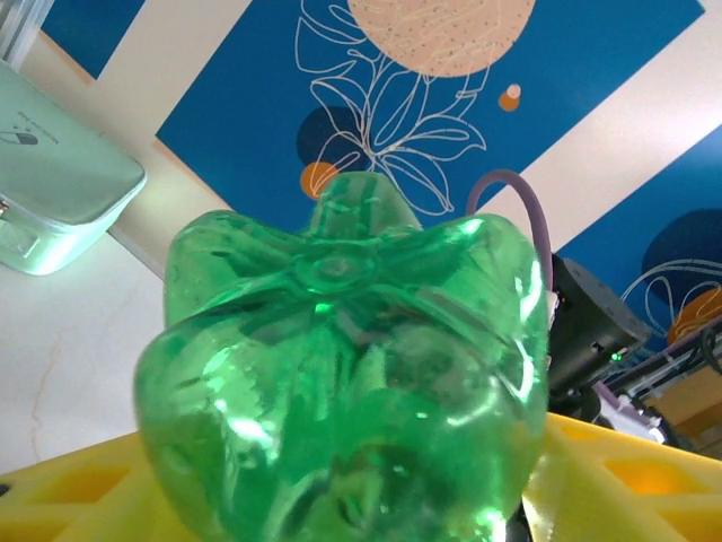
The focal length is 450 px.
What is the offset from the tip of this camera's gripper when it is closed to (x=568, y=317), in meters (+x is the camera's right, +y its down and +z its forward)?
(0.099, -0.012, 0.122)

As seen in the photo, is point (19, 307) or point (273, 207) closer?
point (19, 307)

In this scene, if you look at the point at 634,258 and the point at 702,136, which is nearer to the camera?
the point at 702,136

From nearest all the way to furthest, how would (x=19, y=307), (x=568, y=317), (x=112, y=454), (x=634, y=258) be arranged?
1. (x=112, y=454)
2. (x=568, y=317)
3. (x=19, y=307)
4. (x=634, y=258)

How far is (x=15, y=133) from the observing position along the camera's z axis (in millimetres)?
514

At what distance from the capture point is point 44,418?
16.68 inches

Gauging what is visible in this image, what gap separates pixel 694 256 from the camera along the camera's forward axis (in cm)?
62.0

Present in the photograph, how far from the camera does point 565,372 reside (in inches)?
8.69

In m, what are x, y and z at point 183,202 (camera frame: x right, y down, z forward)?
(-0.282, -0.107, 0.698)

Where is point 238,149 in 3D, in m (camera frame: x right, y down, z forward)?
(-0.183, -0.179, 0.657)

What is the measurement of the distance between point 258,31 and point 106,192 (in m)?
0.293

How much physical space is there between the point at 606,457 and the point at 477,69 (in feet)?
1.939

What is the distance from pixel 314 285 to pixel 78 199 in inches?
22.18

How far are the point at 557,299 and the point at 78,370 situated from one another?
0.490 metres

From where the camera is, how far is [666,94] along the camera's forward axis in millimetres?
552

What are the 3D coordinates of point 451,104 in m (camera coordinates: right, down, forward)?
(0.121, -0.222, 0.592)

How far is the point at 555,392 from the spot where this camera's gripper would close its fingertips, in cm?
17.0

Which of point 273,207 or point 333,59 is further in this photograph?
point 273,207

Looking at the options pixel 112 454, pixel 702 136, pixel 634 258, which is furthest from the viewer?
pixel 634 258

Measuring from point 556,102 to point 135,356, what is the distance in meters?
0.623

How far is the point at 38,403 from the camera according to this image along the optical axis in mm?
428

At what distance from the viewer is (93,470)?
2.76 inches

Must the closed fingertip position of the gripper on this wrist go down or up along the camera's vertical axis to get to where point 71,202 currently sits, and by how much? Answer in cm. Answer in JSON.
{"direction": "up", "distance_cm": 11.3}

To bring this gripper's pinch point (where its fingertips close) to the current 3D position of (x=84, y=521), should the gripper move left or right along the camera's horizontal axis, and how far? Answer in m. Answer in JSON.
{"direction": "left", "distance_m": 0.038}

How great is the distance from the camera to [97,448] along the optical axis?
0.244 ft

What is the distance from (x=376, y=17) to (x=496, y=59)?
6.47 inches

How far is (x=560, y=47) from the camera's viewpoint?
1.804 ft
